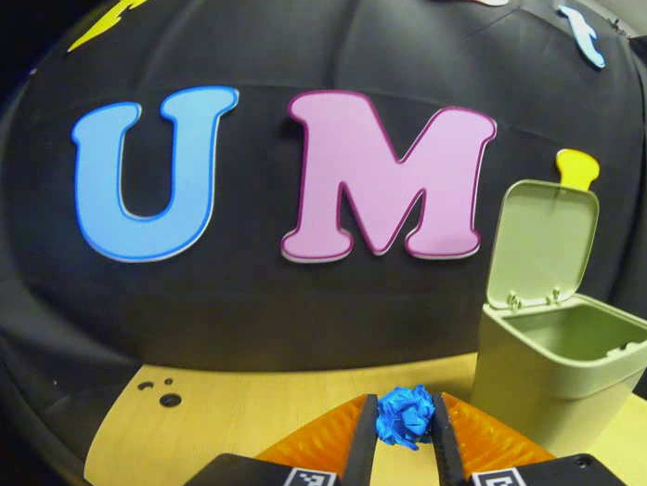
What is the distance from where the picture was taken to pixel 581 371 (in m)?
0.152

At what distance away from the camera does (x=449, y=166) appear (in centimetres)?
45.0

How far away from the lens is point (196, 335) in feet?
1.586

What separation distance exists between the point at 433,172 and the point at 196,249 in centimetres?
40.4

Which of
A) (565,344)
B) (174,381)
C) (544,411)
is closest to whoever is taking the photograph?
(544,411)

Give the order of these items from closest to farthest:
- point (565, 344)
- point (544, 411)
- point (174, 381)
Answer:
point (544, 411) < point (565, 344) < point (174, 381)

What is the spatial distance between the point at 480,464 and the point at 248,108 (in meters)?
0.488

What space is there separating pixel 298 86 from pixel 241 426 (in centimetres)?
62.4

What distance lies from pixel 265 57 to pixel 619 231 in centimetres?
99.9

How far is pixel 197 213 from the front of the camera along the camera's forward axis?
425 millimetres

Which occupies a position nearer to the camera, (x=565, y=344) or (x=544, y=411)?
(x=544, y=411)

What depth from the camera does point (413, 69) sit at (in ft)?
1.328

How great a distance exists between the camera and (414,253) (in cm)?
48.1

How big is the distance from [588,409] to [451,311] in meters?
0.365

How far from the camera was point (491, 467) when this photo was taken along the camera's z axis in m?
0.052

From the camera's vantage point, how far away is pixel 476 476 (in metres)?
0.047

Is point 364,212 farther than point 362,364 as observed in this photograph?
No

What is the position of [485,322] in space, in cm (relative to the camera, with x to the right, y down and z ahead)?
(19.8, 11.3, 31.6)

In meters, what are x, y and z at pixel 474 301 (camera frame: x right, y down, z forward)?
(0.297, 0.131, 0.522)

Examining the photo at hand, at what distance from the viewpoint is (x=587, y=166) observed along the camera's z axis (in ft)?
1.553

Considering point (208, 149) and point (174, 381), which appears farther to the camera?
point (174, 381)

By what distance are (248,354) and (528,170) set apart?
672 millimetres

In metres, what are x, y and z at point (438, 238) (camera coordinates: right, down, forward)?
(0.195, -0.011, 0.478)
